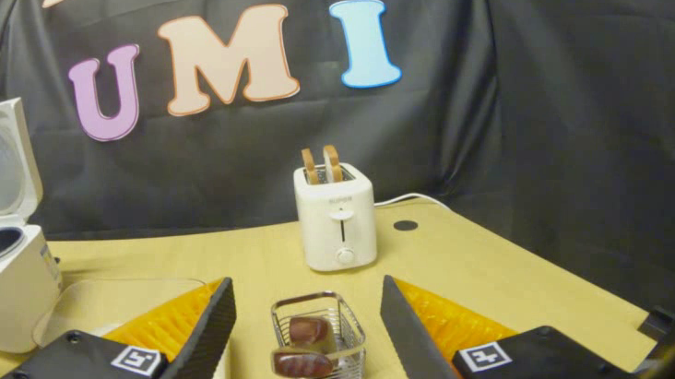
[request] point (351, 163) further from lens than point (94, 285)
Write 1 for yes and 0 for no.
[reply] 1
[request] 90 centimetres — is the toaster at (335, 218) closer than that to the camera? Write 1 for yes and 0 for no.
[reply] 1
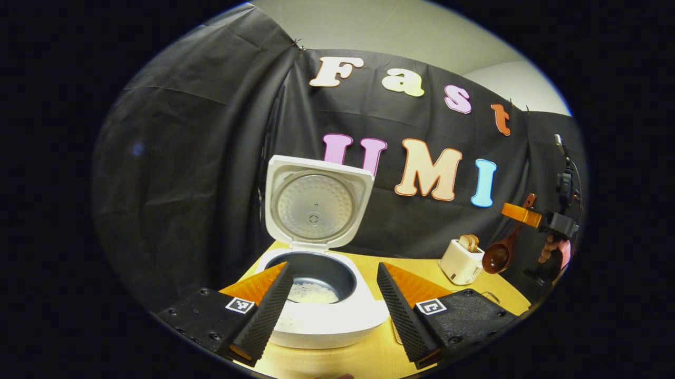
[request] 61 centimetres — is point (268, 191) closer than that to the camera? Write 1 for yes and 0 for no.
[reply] 1
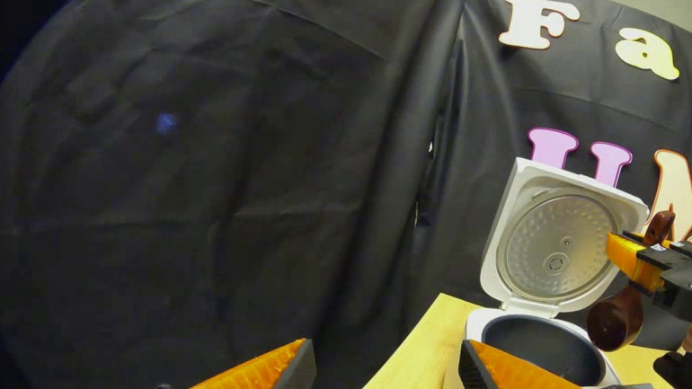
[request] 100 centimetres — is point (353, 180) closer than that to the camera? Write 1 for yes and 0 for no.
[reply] 1
